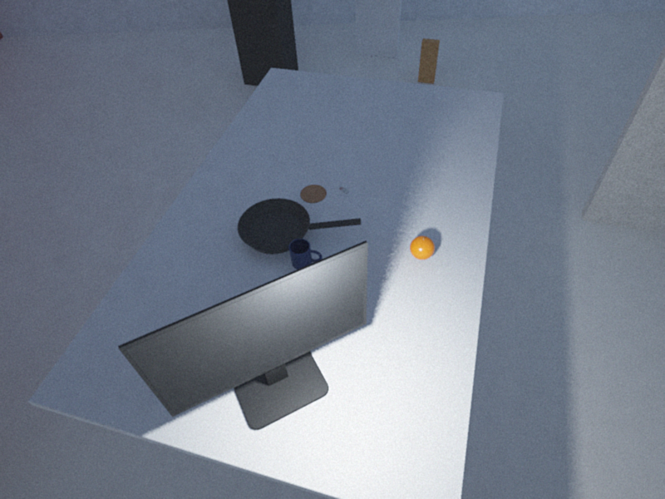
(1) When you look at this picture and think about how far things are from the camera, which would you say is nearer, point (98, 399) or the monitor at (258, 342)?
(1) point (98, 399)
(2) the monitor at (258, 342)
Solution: 2
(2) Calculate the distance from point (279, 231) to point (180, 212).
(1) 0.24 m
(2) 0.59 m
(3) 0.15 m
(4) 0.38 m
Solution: 4
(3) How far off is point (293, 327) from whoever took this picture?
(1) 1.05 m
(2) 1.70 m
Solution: 1
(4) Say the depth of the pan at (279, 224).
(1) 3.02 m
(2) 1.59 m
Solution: 2
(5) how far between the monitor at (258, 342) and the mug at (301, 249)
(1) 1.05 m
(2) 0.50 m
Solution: 2
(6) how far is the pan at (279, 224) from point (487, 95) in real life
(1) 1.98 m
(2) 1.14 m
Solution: 2
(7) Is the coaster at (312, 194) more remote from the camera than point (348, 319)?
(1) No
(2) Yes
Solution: 2
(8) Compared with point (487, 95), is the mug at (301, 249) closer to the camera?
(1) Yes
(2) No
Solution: 1
